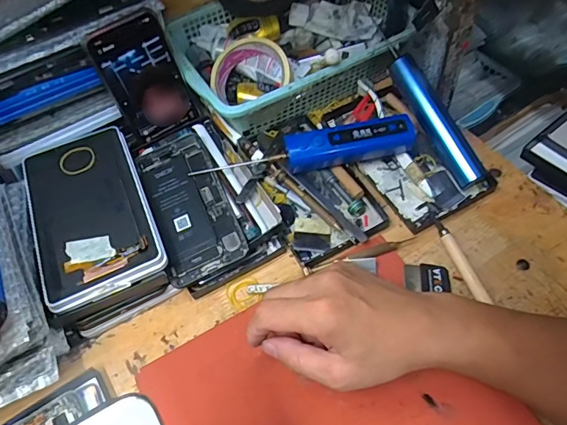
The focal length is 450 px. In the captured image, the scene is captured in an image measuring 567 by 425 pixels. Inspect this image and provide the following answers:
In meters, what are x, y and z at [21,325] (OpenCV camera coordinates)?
(-0.182, 0.079, 0.315)

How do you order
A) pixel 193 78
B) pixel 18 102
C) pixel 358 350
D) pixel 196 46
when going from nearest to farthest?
pixel 358 350, pixel 18 102, pixel 193 78, pixel 196 46

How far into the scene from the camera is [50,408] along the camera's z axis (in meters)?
0.359

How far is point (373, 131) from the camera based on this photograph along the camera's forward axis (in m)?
0.437

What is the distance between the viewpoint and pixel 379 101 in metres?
0.495

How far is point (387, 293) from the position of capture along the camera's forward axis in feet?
1.075

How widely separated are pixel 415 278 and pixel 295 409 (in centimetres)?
15.3

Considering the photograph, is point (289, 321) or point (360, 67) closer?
point (289, 321)

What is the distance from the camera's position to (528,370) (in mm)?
297

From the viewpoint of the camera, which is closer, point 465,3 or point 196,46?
point 465,3

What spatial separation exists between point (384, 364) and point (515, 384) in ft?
0.302

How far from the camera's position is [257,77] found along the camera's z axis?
20.84 inches

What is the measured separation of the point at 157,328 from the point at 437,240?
0.270 meters

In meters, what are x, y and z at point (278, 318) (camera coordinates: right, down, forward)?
(-0.003, 0.074, 0.313)

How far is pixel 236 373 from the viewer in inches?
14.54

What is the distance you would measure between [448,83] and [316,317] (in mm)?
303

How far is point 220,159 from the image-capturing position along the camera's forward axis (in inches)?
18.50

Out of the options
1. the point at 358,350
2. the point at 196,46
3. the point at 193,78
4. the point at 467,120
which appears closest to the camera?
the point at 358,350

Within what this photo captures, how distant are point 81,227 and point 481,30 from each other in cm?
62.0

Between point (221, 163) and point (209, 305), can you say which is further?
point (221, 163)

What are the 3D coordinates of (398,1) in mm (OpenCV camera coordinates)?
(134, -246, 518)

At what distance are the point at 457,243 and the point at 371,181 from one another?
0.344ft

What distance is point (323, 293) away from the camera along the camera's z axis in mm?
307
